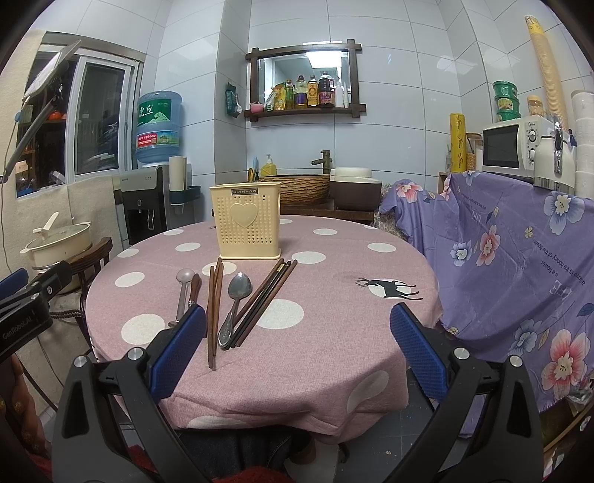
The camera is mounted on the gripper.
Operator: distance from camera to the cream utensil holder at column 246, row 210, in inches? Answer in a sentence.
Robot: Relative to the camera, the cream utensil holder at column 246, row 210 sits at a depth of 17.3 inches.
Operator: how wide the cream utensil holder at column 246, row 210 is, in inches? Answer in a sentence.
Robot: The width across the cream utensil holder at column 246, row 210 works out to 5.2 inches.
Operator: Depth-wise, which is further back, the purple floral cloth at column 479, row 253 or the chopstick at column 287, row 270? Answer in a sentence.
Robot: Given the purple floral cloth at column 479, row 253 and the chopstick at column 287, row 270, the farther one from the lens is the purple floral cloth.
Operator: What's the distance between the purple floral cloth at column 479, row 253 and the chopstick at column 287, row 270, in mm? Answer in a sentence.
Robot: A straight line from the purple floral cloth at column 479, row 253 to the chopstick at column 287, row 270 would be 776 millimeters long.
